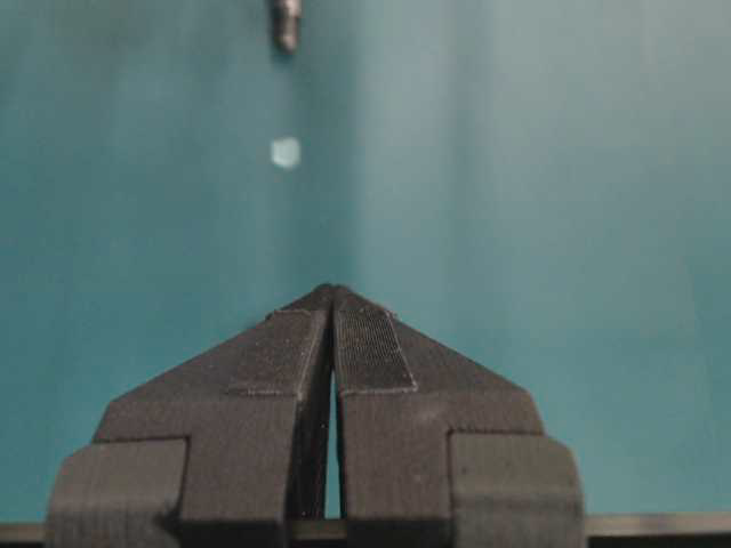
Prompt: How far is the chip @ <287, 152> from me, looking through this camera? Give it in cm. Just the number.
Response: 32.4

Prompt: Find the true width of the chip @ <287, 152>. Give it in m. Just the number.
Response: 0.014

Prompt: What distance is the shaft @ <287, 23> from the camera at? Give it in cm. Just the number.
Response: 34.7

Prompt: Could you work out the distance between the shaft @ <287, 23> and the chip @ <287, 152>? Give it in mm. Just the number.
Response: 69

